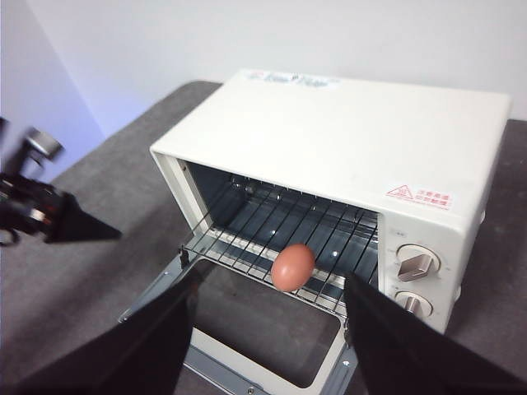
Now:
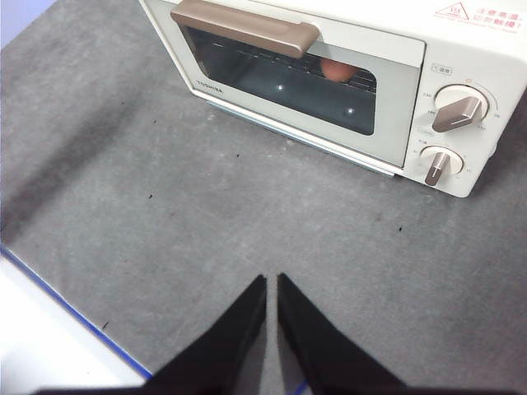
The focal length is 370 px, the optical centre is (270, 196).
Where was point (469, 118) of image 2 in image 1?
[425, 271]
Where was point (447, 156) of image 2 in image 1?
[417, 301]
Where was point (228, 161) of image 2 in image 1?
[226, 300]
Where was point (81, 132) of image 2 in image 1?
[91, 273]
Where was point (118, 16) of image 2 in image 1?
[136, 172]
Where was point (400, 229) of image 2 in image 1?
hidden
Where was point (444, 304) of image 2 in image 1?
out of view
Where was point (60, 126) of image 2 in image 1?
[72, 268]
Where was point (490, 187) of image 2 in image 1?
[464, 327]
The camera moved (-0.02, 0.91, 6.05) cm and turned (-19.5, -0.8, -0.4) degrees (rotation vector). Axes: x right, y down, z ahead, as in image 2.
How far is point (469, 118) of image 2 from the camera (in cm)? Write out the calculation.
In image 1: (425, 271)
Lens distortion: small
Corrected for the turn = (425, 271) rotated by (19.5, 0.8, 0.4) degrees = (429, 145)
Parallax in x = 429 - 469 = -40 px
Pixels from centre = 429 - 270 = 159 px
Depth = (focal length × move right - pixels from centre × move ahead) / parallax = (370 × (-0.02) - 159 × 6.05) / (-40) = (-7.4 - 961.95) / (-40) = -969.35 / (-40) = 24.2 cm
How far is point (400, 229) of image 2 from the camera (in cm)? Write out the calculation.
In image 1: hidden, so can't triangulate
Depth by eye ≈ 38.8 cm
